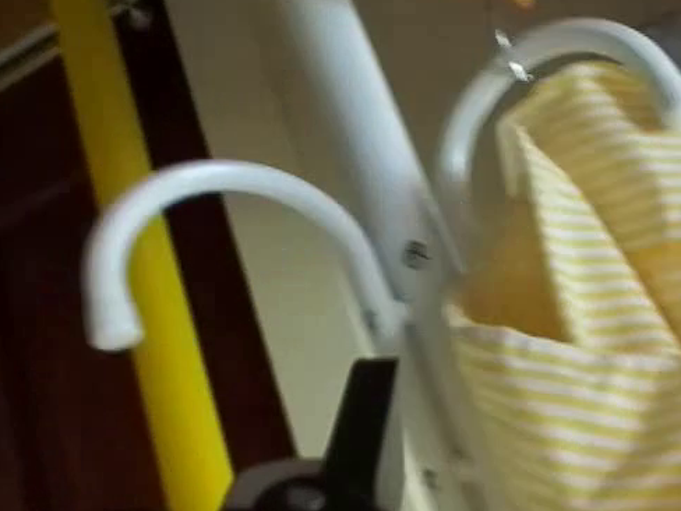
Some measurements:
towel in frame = YES
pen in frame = NO
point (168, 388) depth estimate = 98.6 cm
